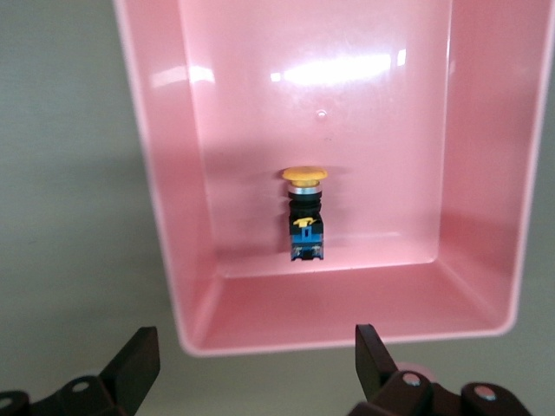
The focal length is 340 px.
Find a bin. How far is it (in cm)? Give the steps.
Pixel: (166, 217)
Opposite edges: (149, 177), (533, 177)
Size in the image = 533 - 149 = 384 px
Physical size ≈ 24.1 cm
Distance = focal length × physical size / size in the image = 340 × 24.1 / 384 = 21.3 cm
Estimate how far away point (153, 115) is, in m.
0.213
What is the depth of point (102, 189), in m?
0.313
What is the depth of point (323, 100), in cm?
28.9
